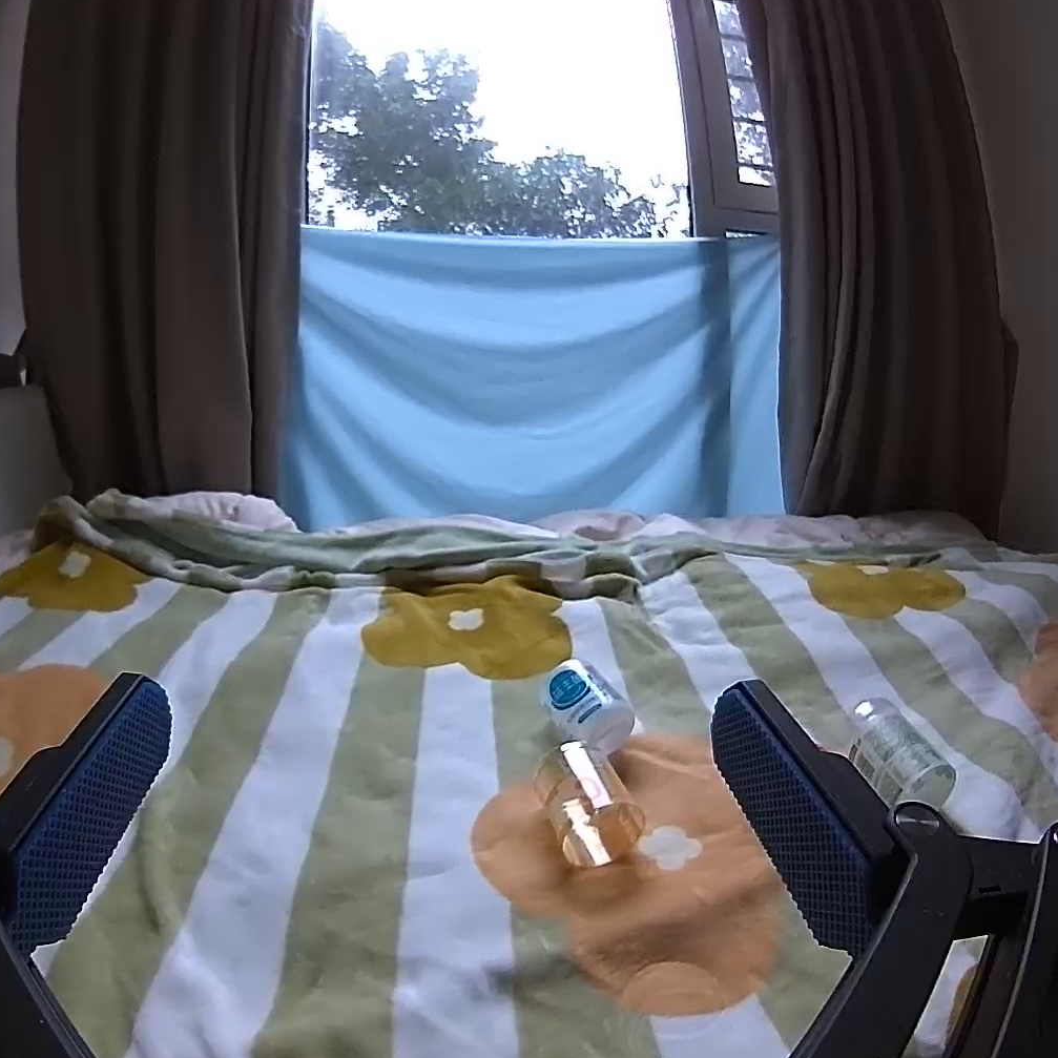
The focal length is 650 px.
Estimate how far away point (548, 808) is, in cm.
44.8
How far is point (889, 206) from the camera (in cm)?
101.0
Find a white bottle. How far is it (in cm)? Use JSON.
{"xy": [587, 712], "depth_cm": 50.5}
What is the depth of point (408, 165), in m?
1.26
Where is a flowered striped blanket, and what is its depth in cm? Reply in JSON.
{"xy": [341, 963], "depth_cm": 30.5}
